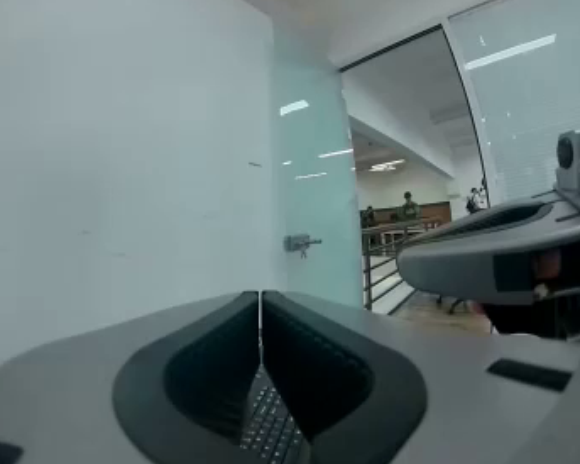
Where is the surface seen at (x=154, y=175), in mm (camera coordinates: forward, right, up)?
(889, -525, 205)

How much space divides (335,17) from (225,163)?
1.803 metres

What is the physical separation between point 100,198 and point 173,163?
12.70 inches

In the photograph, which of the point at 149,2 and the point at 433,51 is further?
the point at 433,51

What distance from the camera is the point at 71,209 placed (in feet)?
2.213

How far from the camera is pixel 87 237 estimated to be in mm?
720

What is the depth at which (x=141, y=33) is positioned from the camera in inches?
29.94

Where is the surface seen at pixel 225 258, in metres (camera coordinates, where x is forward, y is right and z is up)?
(1.141, -0.285, -0.123)

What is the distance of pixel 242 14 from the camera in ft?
3.828

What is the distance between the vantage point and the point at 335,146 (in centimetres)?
178.5

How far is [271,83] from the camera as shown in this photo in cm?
133.8

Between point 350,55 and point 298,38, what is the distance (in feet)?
1.632

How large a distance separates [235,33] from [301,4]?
1.307 m

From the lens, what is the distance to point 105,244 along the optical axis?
30.29 inches

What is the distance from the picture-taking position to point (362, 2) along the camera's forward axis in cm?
156.4

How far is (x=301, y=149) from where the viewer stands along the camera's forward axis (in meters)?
1.514

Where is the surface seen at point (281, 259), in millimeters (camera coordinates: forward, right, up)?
(1387, -44, -150)

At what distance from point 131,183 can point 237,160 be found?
1.712 feet

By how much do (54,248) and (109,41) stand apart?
82.0 centimetres

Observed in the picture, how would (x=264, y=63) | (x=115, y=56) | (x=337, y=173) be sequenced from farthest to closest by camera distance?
(x=337, y=173)
(x=264, y=63)
(x=115, y=56)

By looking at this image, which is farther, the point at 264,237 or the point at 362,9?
the point at 362,9

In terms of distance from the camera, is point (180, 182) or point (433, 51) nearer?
point (180, 182)

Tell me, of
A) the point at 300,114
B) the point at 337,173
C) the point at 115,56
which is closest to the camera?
the point at 115,56
